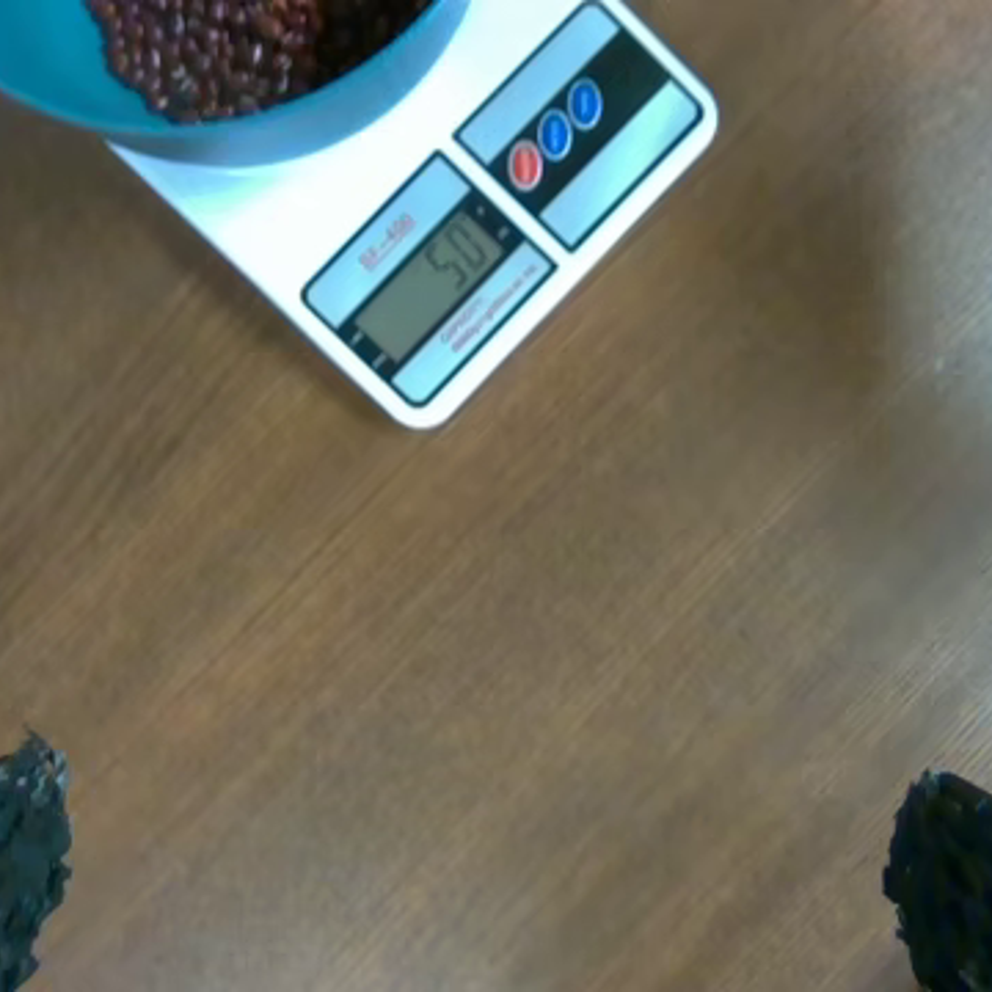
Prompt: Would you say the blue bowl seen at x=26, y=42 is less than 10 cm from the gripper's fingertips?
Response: nope

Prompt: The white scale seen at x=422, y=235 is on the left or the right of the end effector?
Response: Left, no doubt.

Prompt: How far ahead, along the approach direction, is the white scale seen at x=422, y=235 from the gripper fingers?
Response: The white scale seen at x=422, y=235: 23 cm.

